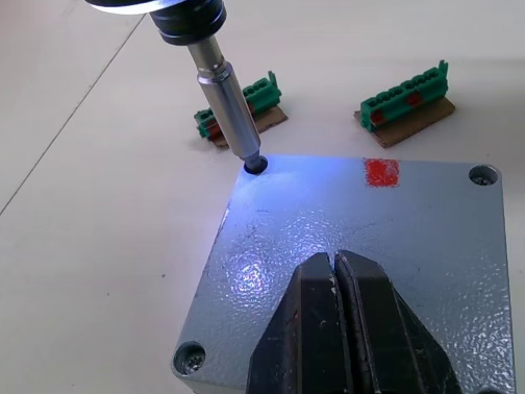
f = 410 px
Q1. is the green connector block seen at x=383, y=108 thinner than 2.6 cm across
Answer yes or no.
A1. Yes

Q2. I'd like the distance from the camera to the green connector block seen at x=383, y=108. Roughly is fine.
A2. Close to 20 cm.

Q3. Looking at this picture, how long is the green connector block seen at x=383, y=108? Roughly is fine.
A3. I make the green connector block seen at x=383, y=108 about 5 cm.

